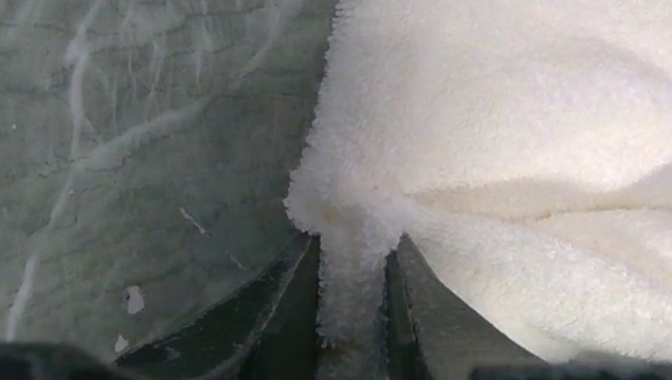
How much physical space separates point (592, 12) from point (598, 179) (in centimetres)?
4.9

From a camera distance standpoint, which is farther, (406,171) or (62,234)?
(406,171)

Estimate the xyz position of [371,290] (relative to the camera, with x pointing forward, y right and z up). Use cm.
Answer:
(14.1, 0.8, -2.3)

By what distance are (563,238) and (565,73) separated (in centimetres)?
4.7

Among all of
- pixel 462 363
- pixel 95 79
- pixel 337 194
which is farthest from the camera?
pixel 337 194

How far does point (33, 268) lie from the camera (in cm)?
13.5

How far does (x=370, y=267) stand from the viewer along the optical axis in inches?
5.56

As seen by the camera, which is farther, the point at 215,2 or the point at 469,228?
the point at 469,228

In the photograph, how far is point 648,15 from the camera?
170 millimetres

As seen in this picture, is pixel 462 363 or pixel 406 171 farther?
pixel 406 171

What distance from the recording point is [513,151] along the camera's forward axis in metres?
0.16

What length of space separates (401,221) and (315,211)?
0.02m

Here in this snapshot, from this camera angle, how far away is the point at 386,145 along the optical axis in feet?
0.50

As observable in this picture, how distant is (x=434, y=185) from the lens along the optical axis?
159 millimetres

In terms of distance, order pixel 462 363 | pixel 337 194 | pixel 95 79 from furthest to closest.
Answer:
1. pixel 337 194
2. pixel 95 79
3. pixel 462 363

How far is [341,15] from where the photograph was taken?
0.487ft

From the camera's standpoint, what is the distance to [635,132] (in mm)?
176

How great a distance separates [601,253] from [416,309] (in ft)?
0.35

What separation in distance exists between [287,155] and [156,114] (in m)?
0.03

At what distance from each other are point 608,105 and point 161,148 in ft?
0.40

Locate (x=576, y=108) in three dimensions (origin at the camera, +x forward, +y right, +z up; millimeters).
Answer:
(166, 67, 23)

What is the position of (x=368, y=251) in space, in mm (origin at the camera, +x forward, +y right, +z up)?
(142, 8, -14)

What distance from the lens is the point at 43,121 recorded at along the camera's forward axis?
127mm
